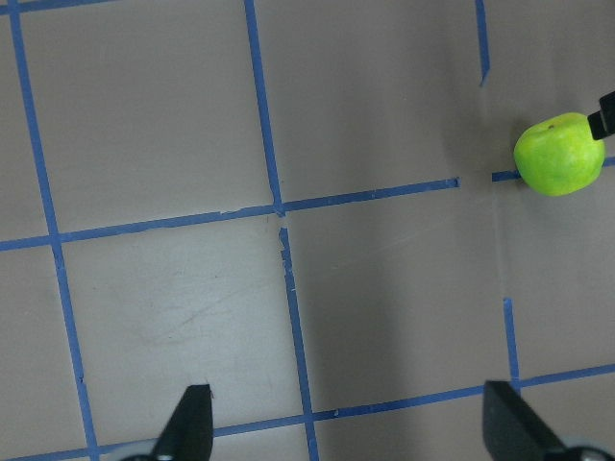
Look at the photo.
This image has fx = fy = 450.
Are my finger tips less than 30 cm off from the green apple located at column 558, row 156?
[1] Yes
[2] No
=> 2
